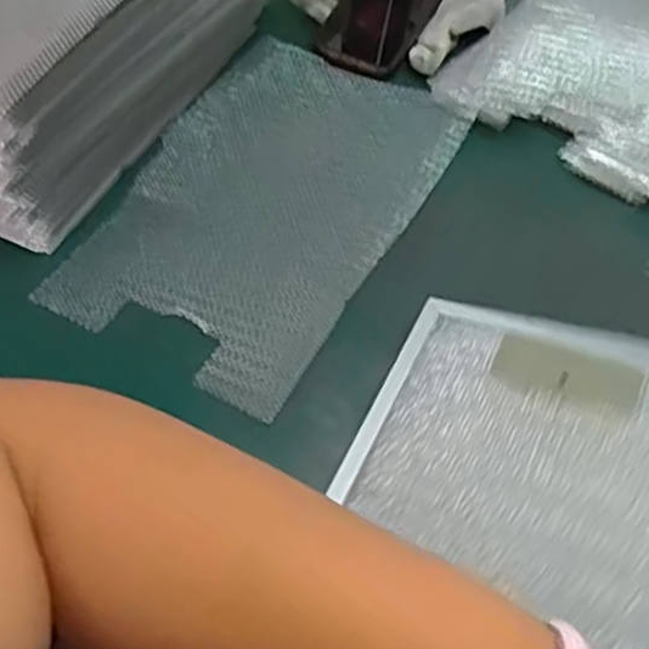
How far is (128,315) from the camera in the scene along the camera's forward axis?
1.855 feet

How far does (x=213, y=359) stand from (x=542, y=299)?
9.38 inches

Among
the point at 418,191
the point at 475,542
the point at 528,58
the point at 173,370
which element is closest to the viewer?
the point at 475,542

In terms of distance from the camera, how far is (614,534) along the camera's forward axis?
1.524 feet

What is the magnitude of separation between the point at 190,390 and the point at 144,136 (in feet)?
0.810

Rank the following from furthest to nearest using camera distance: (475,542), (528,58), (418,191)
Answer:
(528,58), (418,191), (475,542)

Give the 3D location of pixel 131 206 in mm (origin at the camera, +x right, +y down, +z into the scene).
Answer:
(-146, -89, 618)

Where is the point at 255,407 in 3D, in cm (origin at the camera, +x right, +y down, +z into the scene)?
(-4.5, 5.4, 52.5)

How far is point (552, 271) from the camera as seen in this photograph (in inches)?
24.38

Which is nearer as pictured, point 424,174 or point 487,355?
point 487,355

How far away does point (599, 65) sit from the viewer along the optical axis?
0.702 metres

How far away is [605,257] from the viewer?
2.104ft

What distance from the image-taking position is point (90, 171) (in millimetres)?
616

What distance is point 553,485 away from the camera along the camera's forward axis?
48.8cm

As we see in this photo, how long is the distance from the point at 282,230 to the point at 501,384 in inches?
7.60

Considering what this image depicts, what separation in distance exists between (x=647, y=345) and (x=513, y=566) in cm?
18.7

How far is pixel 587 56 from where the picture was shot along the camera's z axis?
707 mm

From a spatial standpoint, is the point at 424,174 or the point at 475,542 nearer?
the point at 475,542

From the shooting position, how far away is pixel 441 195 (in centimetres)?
63.7

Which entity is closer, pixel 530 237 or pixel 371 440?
pixel 371 440

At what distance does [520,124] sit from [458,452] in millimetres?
327

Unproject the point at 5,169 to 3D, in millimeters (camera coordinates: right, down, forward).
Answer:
(-213, -103, 541)

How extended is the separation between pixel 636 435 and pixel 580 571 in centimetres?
9.7
